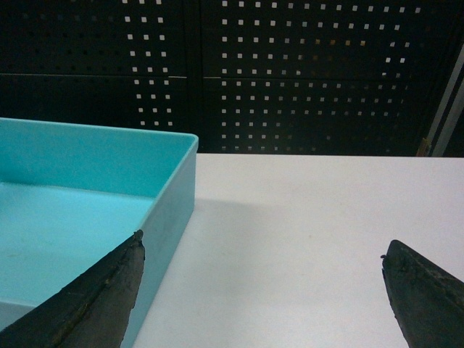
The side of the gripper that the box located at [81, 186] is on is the left.
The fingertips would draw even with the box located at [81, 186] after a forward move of 27.5 centimetres.
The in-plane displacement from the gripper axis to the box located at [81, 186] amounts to 23.7 centimetres left and 14.6 centimetres down.
